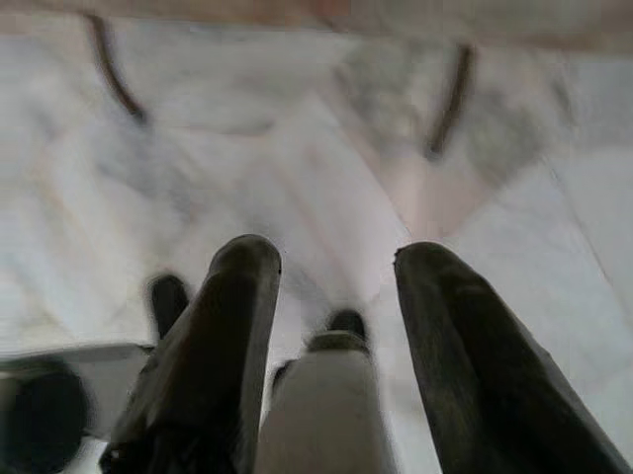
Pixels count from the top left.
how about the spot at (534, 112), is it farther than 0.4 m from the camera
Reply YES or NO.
YES
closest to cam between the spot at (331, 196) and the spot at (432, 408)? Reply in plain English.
In the depth comparison of the spot at (331, 196) and the spot at (432, 408), the closer one is the spot at (432, 408).
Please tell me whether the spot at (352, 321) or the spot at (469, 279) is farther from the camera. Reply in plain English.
Out of the spot at (352, 321) and the spot at (469, 279), the one further from the camera is the spot at (352, 321).
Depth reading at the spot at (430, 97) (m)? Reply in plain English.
Relative to the camera, the spot at (430, 97) sits at a depth of 0.607 m.
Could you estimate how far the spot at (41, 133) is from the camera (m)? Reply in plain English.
From where the picture was taken, the spot at (41, 133) is about 0.657 m away.
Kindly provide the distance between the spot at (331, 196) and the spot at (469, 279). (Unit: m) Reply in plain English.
The spot at (331, 196) and the spot at (469, 279) are 0.553 m apart.
